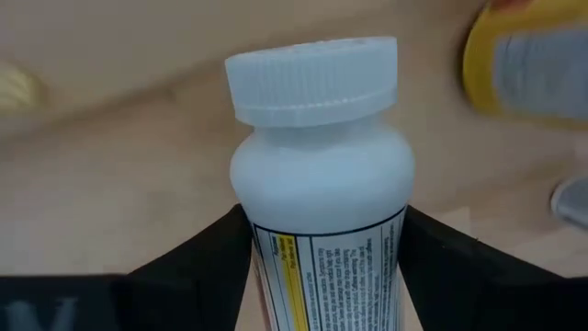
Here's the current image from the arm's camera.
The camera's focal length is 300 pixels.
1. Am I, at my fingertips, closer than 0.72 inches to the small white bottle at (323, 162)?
Nope
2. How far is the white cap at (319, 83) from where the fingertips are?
About 5.7 centimeters
